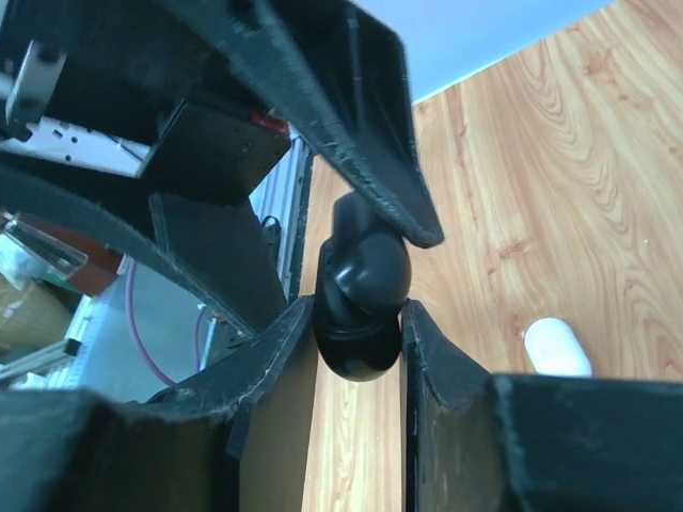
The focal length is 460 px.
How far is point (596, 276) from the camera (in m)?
0.41
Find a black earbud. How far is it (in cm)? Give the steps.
Position in the image: (365, 264)
Opposite edges: (317, 281), (407, 293)
Apparent span = √((407 - 317)² + (293 - 281)²) = 91 px
True span ≈ 2.5 cm
Distance from the camera = focal length × true span / apparent span = 460 × 2.5 / 91 = 12.6 cm
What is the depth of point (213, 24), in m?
0.12
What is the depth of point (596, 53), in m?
0.55
